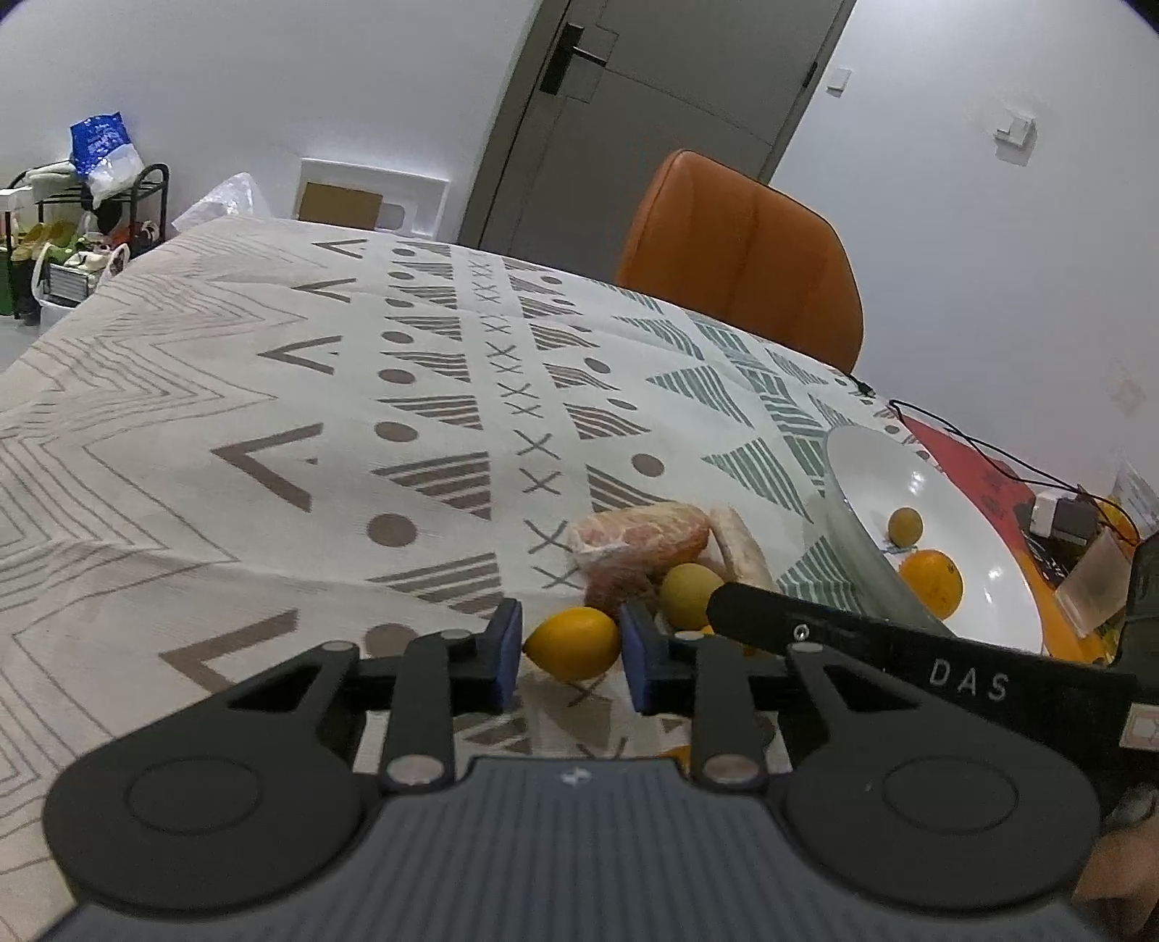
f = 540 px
For the yellow lemon-like fruit at <573, 645>, the width is 0.9 inches.
The distance separating the white plate at <875, 475> and the yellow lemon-like fruit at <573, 645> is roughly 11.5 inches.
The depth of the white plate is 13.2 inches.
Weighing the small yellow-green fruit at <686, 590> against the yellow lemon-like fruit at <573, 645> for camera distance, the nearer is the yellow lemon-like fruit.
